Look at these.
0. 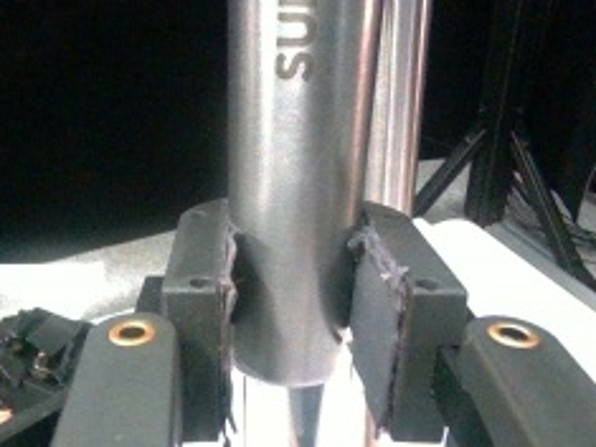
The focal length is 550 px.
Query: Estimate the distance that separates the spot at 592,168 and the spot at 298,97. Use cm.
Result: 144.4 cm.
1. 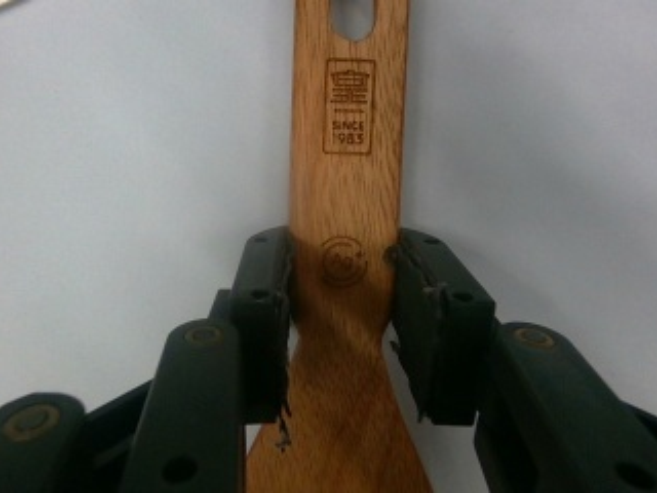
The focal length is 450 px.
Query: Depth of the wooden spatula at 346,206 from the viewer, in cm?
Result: 8.9 cm.
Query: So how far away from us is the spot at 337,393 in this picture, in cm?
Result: 9.4 cm.
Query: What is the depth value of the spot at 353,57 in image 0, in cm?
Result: 8.5 cm.
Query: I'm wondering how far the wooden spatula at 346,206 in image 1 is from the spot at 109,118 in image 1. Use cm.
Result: 6.5 cm.
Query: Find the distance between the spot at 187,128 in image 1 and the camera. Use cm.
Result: 10.8 cm.
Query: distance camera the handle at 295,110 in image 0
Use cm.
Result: 8.6 cm.
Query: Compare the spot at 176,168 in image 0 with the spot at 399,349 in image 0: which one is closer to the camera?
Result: The spot at 399,349 in image 0.
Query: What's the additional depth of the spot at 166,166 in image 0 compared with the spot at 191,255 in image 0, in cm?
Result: 120.5 cm.
